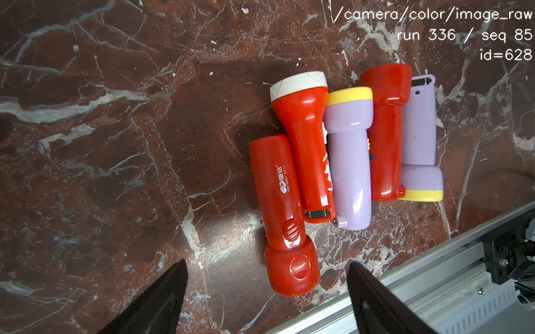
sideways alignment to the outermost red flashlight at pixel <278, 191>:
right by 1.0 centimeters
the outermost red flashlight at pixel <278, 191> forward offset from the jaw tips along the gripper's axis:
6.1 centimeters
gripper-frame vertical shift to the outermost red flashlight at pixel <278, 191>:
up by 0.5 centimeters
